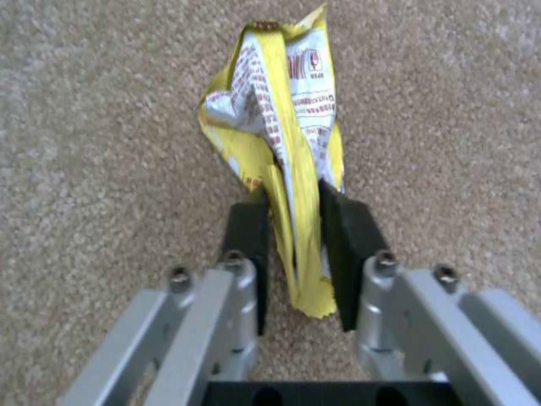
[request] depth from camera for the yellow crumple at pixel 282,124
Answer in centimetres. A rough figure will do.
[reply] 11cm
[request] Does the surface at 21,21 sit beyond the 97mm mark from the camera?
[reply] Yes
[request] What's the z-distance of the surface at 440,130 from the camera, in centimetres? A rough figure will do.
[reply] 17cm
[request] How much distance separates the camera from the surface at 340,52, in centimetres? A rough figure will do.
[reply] 17cm
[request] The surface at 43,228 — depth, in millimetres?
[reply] 148mm
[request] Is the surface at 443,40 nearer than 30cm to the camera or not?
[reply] Yes
